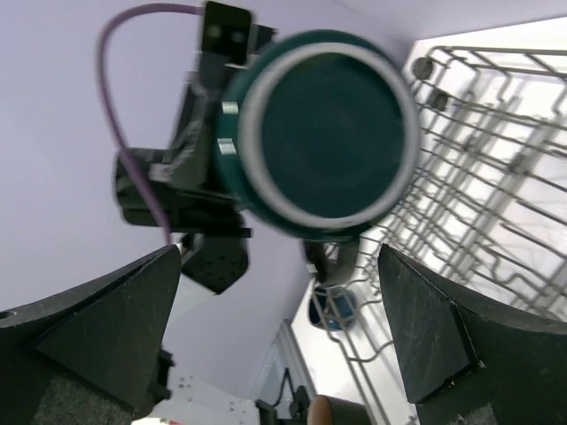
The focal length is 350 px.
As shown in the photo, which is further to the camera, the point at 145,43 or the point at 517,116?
the point at 145,43

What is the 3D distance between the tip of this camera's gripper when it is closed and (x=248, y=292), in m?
0.731

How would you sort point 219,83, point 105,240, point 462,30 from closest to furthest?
point 219,83
point 462,30
point 105,240

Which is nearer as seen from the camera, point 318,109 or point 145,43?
point 318,109

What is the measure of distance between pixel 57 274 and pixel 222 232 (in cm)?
59.5

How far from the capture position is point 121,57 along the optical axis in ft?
2.030

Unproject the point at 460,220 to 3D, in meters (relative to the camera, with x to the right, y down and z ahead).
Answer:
(0.230, 0.014, 0.470)

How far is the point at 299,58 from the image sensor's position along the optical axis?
125 millimetres

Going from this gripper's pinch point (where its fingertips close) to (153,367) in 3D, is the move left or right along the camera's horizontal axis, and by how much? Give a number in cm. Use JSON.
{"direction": "left", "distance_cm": 4.3}

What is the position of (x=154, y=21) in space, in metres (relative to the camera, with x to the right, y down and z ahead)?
(-0.241, -0.335, 0.613)

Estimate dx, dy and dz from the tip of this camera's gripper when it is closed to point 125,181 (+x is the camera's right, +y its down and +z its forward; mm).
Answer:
(-132, -42, 139)

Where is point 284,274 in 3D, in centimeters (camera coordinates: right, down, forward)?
(-1.4, 15.6, 85.9)

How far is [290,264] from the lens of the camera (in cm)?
85.3

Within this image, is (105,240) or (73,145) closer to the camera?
(73,145)

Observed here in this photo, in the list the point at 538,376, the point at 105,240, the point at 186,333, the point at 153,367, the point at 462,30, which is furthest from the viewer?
the point at 186,333

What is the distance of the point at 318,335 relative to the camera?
0.736m

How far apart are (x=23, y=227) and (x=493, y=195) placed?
32.15 inches

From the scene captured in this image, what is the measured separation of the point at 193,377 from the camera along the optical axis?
1.704ft

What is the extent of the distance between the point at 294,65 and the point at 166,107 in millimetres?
608

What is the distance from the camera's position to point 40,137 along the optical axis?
0.631 m

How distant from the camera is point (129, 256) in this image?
74.8 cm

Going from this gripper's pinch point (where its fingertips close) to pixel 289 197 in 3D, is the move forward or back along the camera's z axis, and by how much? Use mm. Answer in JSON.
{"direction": "back", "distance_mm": 19}

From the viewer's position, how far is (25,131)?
0.622m

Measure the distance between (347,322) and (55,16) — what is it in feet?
2.379

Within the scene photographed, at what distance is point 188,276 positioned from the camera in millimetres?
342

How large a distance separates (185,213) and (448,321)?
27.8 centimetres

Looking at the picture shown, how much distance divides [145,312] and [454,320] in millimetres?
93
